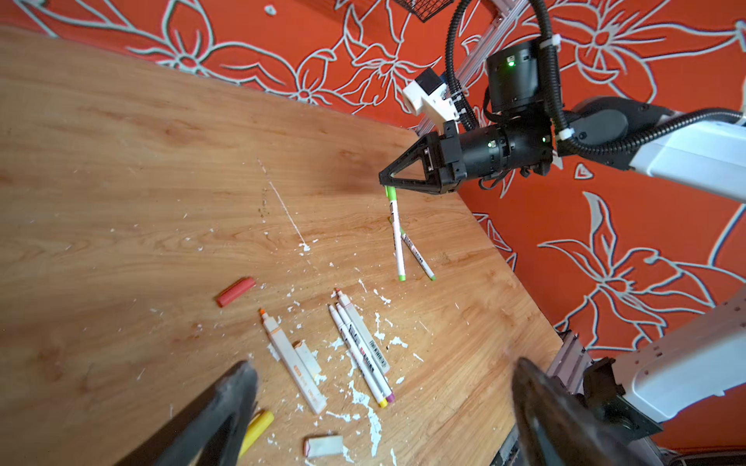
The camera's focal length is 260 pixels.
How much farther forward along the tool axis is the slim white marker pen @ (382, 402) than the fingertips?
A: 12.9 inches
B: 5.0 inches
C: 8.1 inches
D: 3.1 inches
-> B
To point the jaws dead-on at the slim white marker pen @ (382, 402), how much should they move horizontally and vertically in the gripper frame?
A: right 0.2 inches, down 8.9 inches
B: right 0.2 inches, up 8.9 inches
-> A
